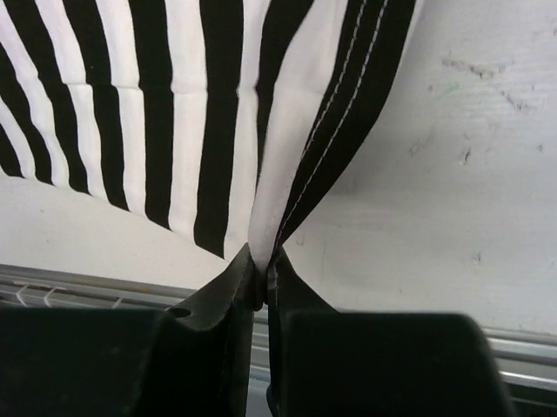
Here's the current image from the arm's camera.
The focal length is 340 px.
Is the robot's tool lined up with the striped cloth near (210, 116), allowing 2 cm of error? Answer yes or no.
no
would 10 cm of forward travel leave the gripper short of the striped cloth near (210, 116)
Answer yes or no.
no
